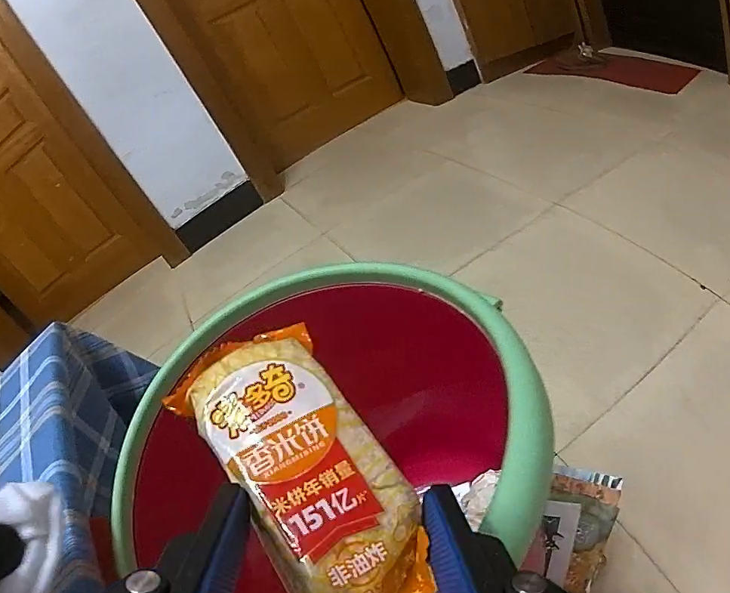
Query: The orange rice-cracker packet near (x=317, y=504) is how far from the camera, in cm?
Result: about 10.2 cm
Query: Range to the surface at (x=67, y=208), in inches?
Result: about 64.9 in
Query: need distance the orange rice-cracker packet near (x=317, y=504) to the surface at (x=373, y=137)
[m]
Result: about 1.958 m
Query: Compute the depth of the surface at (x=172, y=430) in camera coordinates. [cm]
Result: about 27.7 cm
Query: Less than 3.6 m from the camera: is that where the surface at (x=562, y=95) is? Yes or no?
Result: yes
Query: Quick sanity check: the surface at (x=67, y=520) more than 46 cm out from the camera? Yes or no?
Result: no
